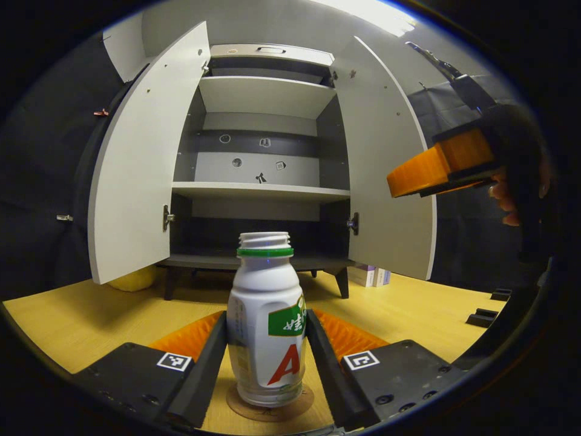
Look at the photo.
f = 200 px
<question>Camera distance of the surface at (150, 155) in millimetres? Reply in plain English.</question>
<answer>From the viewpoint of this photo, the surface at (150, 155) is 278 mm away.</answer>
<question>Camera distance of the surface at (181, 349) in millimetres? Reply in plain English.</question>
<answer>From the viewpoint of this photo, the surface at (181, 349) is 69 mm away.</answer>
<question>Camera distance of the surface at (218, 224) in millimetres? Reply in plain English.</question>
<answer>From the viewpoint of this photo, the surface at (218, 224) is 680 mm away.</answer>
<question>Camera distance of the surface at (159, 290) in millimetres? Reply in plain English.</question>
<answer>From the viewpoint of this photo, the surface at (159, 290) is 469 mm away.</answer>
<question>Camera distance of the surface at (347, 137) in millimetres? Reply in plain English.</question>
<answer>From the viewpoint of this photo, the surface at (347, 137) is 510 mm away.</answer>
<question>Camera distance of the surface at (181, 208) in millimetres? Reply in plain English.</question>
<answer>From the viewpoint of this photo, the surface at (181, 208) is 516 mm away.</answer>
